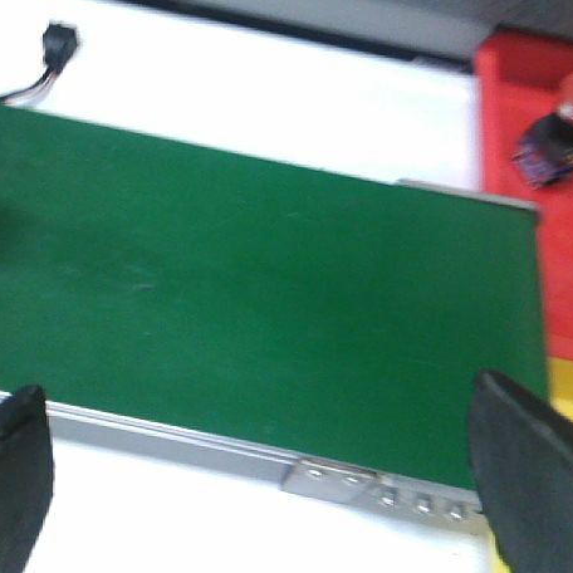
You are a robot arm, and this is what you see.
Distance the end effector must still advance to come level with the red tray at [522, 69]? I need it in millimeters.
381 mm.
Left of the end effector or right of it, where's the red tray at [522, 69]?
Right.
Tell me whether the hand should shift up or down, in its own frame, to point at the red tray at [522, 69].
Up.
